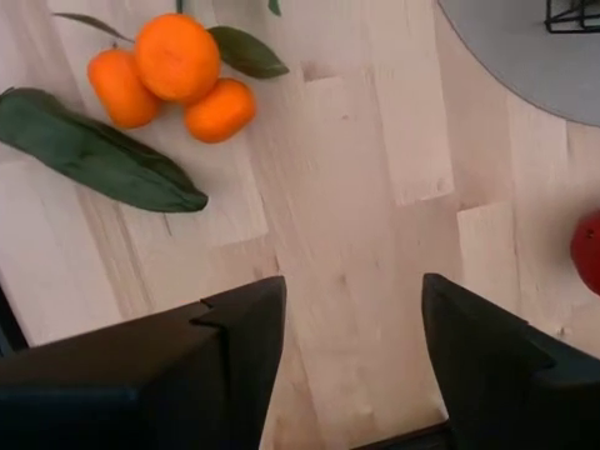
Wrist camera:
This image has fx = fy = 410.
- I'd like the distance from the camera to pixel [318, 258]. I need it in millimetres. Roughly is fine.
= 303
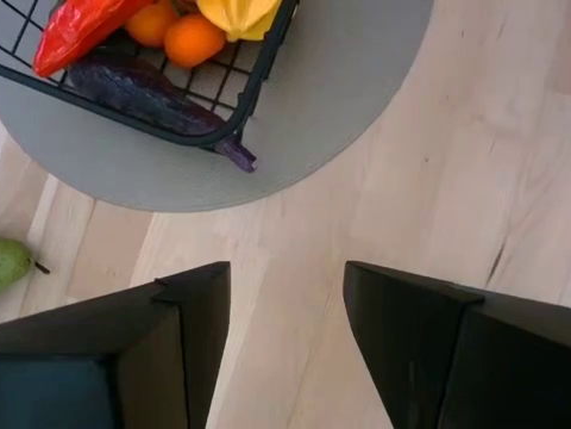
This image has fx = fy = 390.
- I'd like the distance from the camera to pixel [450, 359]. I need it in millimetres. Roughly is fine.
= 63
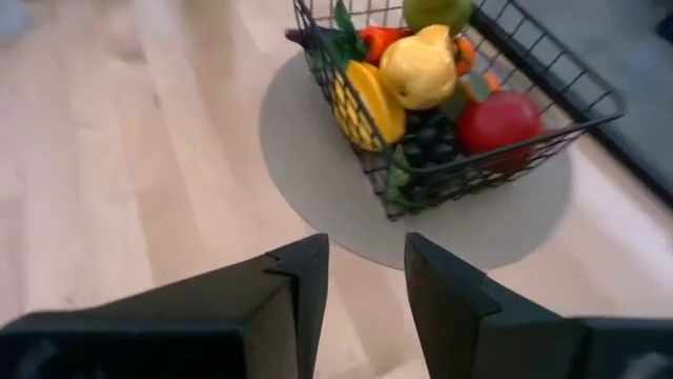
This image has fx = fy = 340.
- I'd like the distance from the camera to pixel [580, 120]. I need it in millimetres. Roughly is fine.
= 442
